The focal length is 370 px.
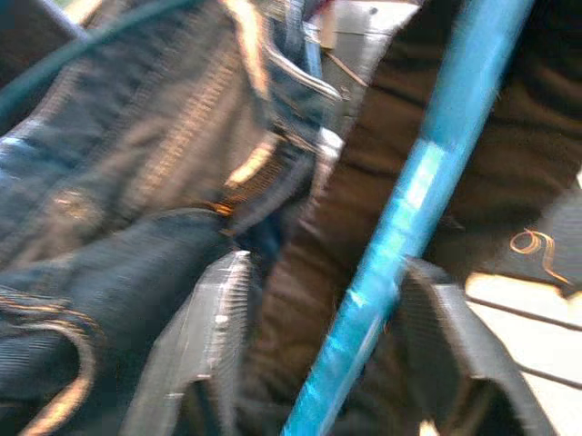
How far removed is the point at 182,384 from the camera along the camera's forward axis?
0.209ft

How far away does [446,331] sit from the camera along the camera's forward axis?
7.6 centimetres

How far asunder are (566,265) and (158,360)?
41.28 inches

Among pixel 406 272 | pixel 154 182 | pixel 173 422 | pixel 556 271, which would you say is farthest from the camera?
pixel 556 271

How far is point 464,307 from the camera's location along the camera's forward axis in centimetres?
8.2

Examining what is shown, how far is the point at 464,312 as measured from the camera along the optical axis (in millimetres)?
80

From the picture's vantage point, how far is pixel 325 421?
10.4cm

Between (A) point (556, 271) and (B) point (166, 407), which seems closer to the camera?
(B) point (166, 407)

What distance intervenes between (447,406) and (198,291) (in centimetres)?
6.2

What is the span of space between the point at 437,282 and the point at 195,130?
0.169m

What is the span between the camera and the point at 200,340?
0.072 m

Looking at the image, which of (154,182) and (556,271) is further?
(556,271)

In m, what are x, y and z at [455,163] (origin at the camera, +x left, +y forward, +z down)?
(-0.046, 0.100, -0.014)

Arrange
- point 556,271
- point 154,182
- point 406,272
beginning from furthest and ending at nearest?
point 556,271 > point 154,182 > point 406,272

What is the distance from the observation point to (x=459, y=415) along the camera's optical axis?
0.069 meters

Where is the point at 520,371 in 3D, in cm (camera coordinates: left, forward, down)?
(-4.5, 6.9, 3.0)

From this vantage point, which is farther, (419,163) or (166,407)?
(419,163)

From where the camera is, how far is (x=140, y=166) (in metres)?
0.215

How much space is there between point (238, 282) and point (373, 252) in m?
0.039

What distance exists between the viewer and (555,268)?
2.817 ft

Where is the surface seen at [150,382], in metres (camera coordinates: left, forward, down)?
(0.025, 0.067, 0.031)

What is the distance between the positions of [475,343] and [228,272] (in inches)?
2.33
